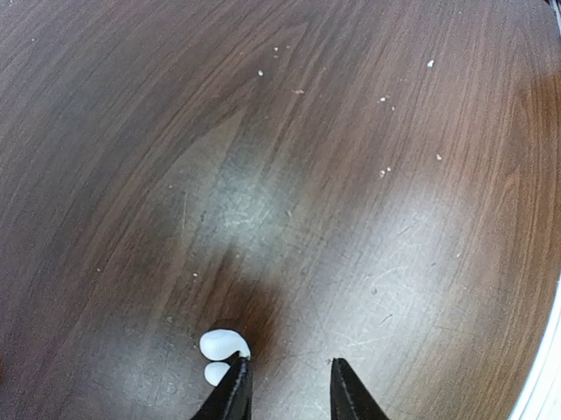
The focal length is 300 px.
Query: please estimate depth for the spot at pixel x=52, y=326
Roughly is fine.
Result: 12 cm.
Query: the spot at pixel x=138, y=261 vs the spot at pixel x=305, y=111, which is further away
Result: The spot at pixel x=305, y=111.
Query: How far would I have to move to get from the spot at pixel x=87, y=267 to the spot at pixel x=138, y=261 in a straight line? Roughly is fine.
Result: 3 cm.
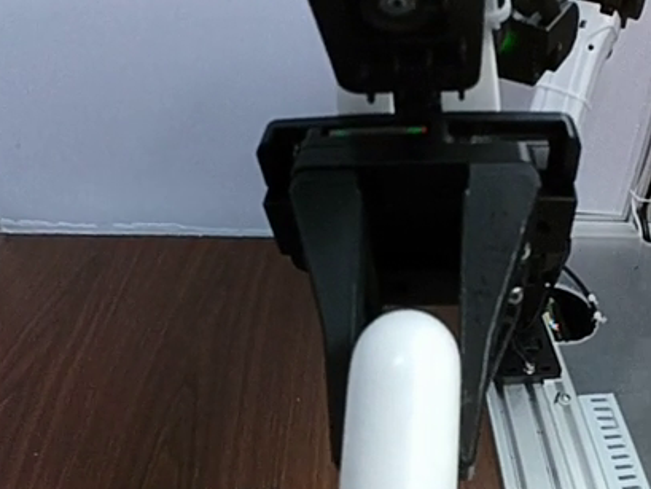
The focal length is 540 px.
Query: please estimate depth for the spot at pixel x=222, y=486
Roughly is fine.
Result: 40 cm.
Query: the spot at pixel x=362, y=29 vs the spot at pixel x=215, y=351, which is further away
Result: The spot at pixel x=215, y=351.
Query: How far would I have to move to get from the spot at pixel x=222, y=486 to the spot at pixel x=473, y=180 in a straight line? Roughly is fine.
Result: 36 cm.
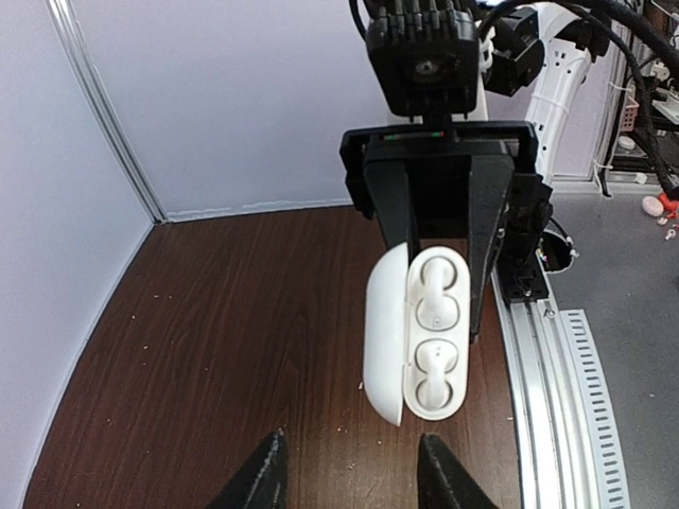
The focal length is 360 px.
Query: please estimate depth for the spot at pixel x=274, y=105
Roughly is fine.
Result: 60 cm.
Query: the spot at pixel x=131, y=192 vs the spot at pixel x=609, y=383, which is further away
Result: The spot at pixel x=131, y=192.
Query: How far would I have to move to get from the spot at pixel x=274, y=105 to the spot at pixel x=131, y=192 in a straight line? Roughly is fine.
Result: 41 cm.
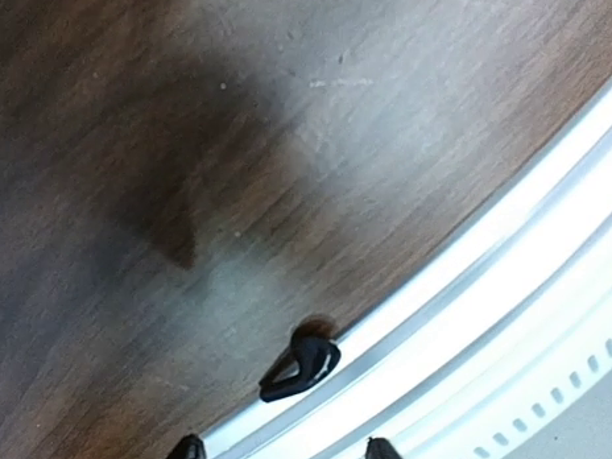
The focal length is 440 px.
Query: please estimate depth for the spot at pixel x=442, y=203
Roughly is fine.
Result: 12 cm.
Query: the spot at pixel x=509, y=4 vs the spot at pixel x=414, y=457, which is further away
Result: The spot at pixel x=414, y=457.
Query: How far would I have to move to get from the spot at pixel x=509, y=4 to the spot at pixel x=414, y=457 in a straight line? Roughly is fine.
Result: 17 cm.
